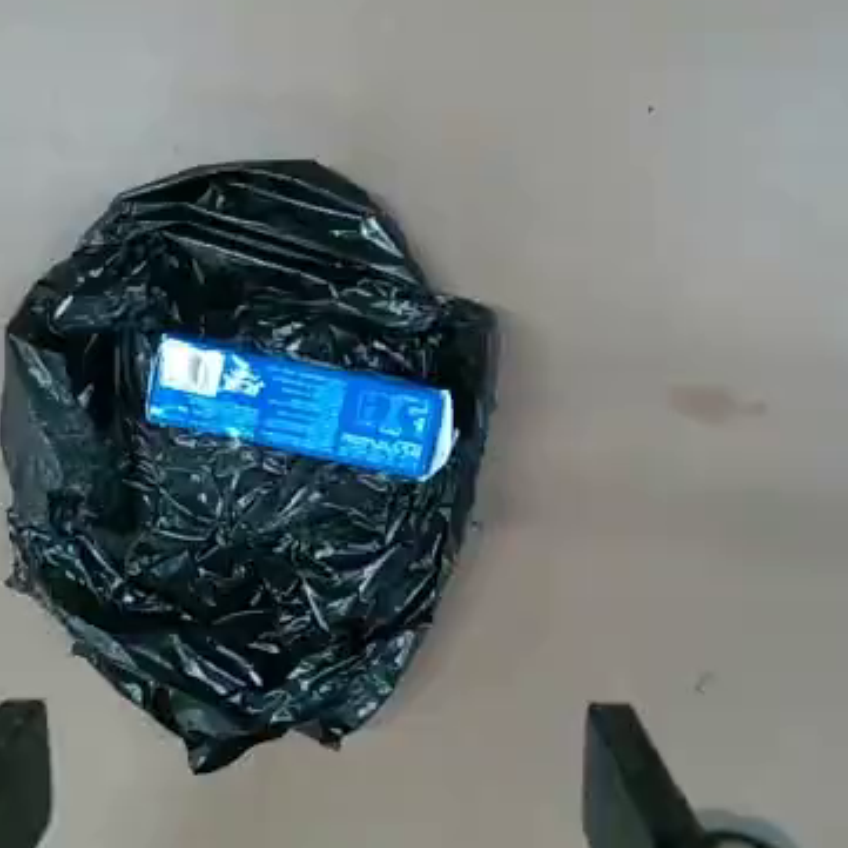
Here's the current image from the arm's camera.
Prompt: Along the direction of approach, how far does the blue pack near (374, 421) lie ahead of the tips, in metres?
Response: 0.403 m

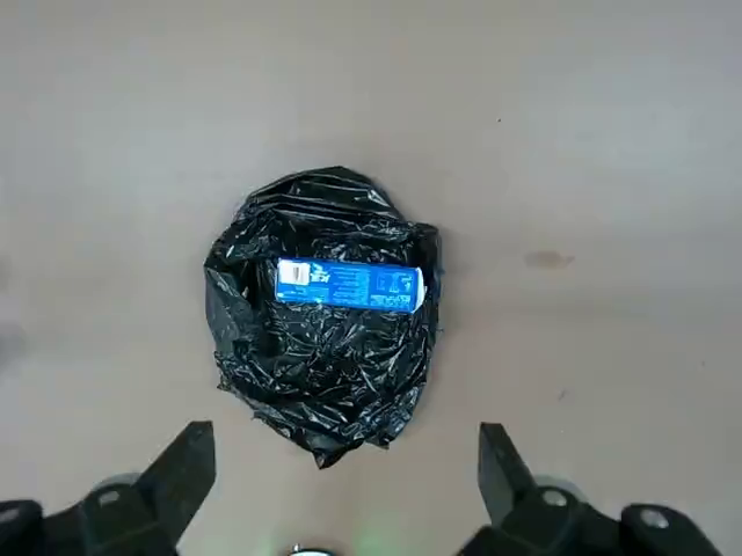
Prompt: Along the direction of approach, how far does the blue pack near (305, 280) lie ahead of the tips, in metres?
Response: 0.406 m

